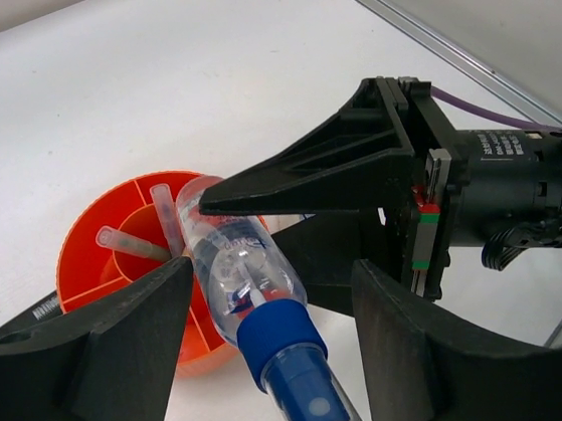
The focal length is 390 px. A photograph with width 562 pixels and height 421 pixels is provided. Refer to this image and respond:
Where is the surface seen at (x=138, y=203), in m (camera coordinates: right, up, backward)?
(-0.114, 0.006, -0.313)

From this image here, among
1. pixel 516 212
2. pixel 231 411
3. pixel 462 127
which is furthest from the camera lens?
pixel 462 127

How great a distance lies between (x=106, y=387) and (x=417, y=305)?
73 millimetres

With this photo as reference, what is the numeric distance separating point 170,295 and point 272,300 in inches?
1.39

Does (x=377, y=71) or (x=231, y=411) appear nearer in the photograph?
(x=231, y=411)

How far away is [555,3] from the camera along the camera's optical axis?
512 mm

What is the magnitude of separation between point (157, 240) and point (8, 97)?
32.6 centimetres

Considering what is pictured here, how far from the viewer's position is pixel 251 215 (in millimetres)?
150

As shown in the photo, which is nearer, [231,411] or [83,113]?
[231,411]

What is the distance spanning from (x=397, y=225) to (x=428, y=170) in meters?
0.035

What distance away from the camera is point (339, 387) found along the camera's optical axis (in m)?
0.092

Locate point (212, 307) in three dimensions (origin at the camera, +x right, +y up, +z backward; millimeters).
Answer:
(-21, -30, -122)

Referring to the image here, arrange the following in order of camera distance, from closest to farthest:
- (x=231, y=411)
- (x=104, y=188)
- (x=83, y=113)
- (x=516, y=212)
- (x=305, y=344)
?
1. (x=305, y=344)
2. (x=516, y=212)
3. (x=231, y=411)
4. (x=104, y=188)
5. (x=83, y=113)

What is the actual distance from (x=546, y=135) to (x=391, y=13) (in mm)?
526

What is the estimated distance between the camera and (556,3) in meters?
0.511

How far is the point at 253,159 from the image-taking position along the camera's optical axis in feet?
1.434

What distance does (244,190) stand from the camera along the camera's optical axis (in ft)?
0.486

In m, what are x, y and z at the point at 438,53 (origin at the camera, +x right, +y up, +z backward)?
(0.227, 0.226, -0.566)

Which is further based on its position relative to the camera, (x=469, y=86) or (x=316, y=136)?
(x=469, y=86)

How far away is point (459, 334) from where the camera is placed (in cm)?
7.6

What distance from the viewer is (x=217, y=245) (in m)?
0.136

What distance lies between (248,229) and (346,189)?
38 mm

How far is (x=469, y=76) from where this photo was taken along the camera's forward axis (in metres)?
0.543
